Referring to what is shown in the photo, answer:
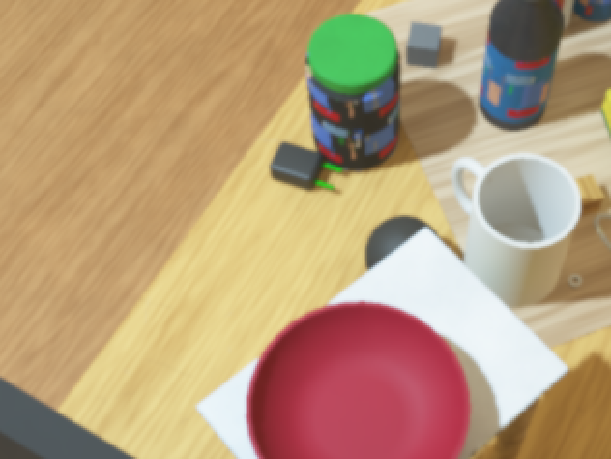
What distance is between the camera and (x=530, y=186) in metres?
0.89

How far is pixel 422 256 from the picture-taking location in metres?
0.68

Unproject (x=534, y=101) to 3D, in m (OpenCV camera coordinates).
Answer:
(0.204, -0.114, 0.963)

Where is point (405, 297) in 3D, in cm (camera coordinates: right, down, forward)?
(6.1, 4.2, 67.0)

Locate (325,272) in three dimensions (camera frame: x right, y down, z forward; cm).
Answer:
(1.8, 3.7, 94.9)

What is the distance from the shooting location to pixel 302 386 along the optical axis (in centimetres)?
64.1

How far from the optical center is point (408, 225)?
35.11 inches

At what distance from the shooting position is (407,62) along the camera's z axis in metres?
1.04

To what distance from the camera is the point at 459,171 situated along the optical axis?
898 millimetres

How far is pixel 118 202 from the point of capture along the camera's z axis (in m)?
1.70

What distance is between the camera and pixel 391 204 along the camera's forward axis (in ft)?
3.20

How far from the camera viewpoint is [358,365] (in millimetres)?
647
